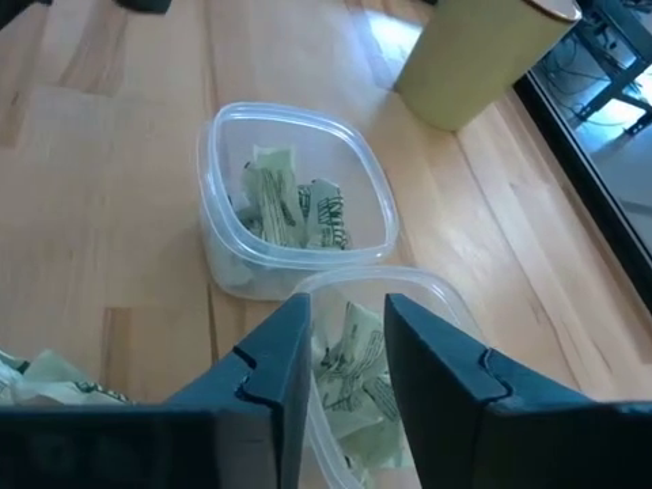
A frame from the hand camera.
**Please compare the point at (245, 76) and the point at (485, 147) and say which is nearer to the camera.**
the point at (245, 76)

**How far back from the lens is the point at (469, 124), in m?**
0.410m

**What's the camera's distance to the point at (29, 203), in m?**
0.190m

